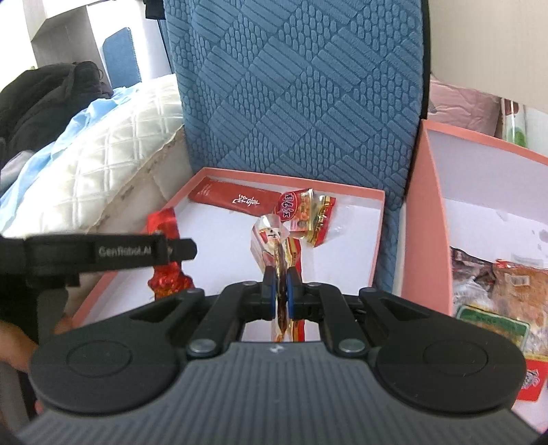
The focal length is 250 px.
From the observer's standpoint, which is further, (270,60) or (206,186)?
(206,186)

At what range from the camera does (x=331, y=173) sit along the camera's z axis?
0.365 metres

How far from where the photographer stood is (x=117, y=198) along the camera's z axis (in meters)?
0.305

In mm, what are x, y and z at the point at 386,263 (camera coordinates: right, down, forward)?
(125, 59, 278)

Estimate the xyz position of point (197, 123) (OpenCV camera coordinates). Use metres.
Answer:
(-0.133, -0.145, 0.377)

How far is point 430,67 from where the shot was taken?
0.231 meters

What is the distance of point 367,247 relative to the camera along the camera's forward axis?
0.295m

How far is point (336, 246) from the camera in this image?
304mm

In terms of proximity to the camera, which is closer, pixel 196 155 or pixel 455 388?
pixel 455 388

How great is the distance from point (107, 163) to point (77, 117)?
0.310m

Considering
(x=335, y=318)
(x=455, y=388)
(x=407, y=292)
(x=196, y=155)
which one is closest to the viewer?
(x=455, y=388)

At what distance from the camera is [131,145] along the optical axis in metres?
0.330

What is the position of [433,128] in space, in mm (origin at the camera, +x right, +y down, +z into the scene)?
(186, -102, 255)

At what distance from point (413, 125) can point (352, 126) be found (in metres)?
0.082

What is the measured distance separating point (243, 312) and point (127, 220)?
0.330m

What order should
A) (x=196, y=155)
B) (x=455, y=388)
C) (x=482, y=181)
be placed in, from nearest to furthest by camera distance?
(x=455, y=388) < (x=482, y=181) < (x=196, y=155)

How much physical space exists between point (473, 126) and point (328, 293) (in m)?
0.902

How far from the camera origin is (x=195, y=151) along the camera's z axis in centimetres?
41.5

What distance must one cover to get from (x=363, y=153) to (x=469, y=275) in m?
0.214

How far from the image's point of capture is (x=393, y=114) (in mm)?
285

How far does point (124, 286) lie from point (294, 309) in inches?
12.46

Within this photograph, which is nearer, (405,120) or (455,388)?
(455,388)

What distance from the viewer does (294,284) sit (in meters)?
0.103
